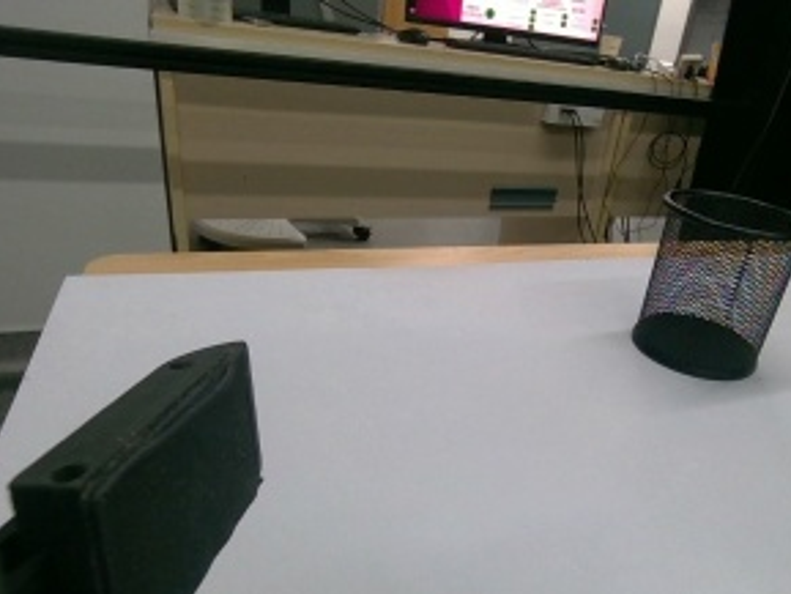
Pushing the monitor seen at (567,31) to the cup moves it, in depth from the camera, closer
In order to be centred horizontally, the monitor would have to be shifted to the left.
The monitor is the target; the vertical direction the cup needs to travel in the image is up.
